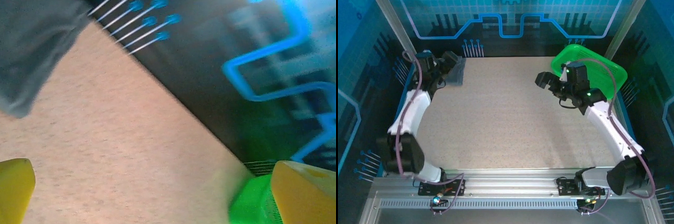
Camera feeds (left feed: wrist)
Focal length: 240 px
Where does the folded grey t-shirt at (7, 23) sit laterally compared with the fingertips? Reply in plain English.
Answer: The side offset from the fingertips to the folded grey t-shirt at (7, 23) works out to 0.182 meters to the left.
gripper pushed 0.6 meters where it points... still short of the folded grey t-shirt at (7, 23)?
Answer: Nope.
